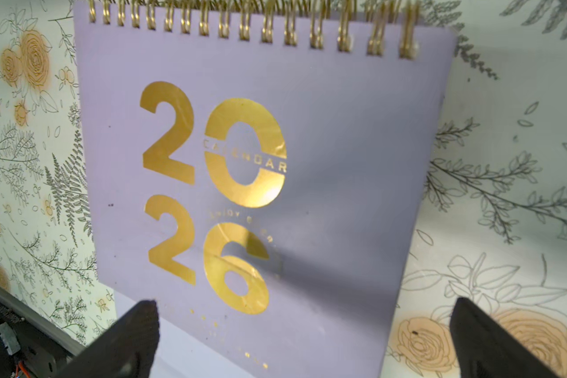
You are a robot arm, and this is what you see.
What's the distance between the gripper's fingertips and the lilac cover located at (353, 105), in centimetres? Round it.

I estimate 6 centimetres.

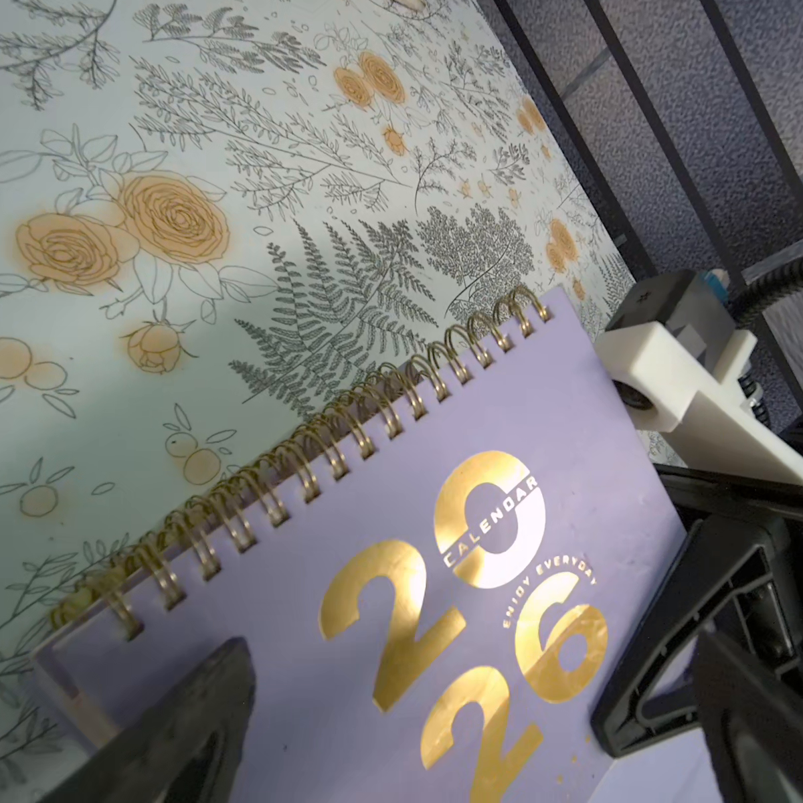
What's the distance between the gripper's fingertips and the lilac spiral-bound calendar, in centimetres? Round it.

I estimate 2 centimetres.

